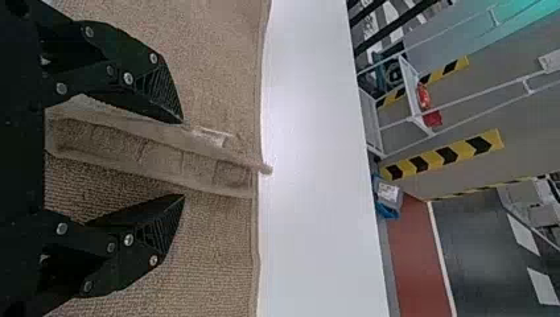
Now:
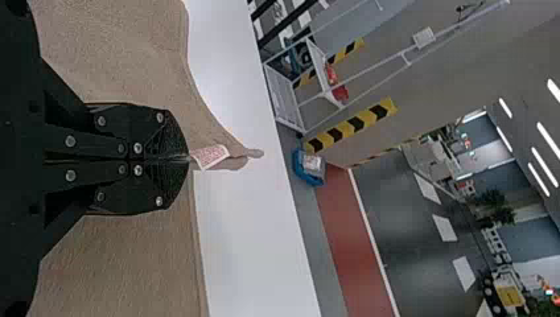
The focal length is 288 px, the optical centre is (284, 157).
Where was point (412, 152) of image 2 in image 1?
[508, 189]
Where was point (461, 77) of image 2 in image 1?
out of view
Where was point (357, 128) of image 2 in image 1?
[447, 161]
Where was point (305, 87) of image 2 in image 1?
[390, 109]
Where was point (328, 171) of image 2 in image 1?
[405, 203]
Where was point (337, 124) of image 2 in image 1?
[423, 153]
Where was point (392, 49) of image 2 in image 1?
[509, 73]
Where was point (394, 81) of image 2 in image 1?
[504, 111]
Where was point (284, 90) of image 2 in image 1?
[367, 108]
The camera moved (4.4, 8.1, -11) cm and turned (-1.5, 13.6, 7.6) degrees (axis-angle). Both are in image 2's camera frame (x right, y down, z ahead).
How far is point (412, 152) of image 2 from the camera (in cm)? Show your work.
Same point in image 1: (508, 189)
Lens distortion: small
With the camera's turn undone = (508, 189) rotated by (1.5, -13.6, -7.6) degrees = (415, 156)
Shift in y = 156 − 152 = 4 px, too small to triangulate
Depth ≈ 638.4 cm
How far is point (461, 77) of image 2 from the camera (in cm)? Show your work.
Same point in image 1: out of view, so can't triangulate
Depth ≈ 188.9 cm
